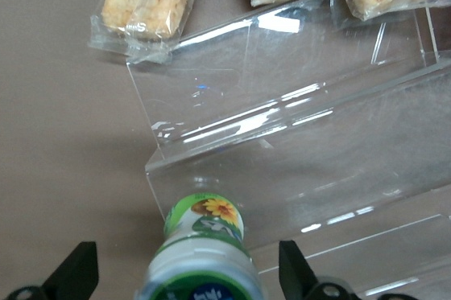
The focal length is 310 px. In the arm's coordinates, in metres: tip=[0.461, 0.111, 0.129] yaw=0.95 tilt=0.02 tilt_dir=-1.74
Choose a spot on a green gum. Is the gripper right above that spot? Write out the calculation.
Green gum: at (200, 290)
Spot straight below the gripper: (191, 244)
Offset right in the image ≈ 0.006 m
Offset up in the image ≈ -0.002 m
Image right, in the arm's axes = (cos(yaw), sin(yaw)) = (cos(0.95), sin(0.95)) = (0.582, 0.813)
Image up, in the arm's axes = (-sin(yaw), cos(yaw)) = (-0.813, 0.582)
Move = offset right · image right + offset up · image up = 0.006 · (0.582, 0.813) + (-0.002) · (-0.813, 0.582) = (0.005, 0.004) m
New position = tip + move = (0.461, 0.111) + (0.005, 0.004) = (0.466, 0.115) m
Length of the move = √(0.005² + 0.004²) = 0.006 m
Lined up (within 0.02 m)? 0.006 < 0.02, so yes
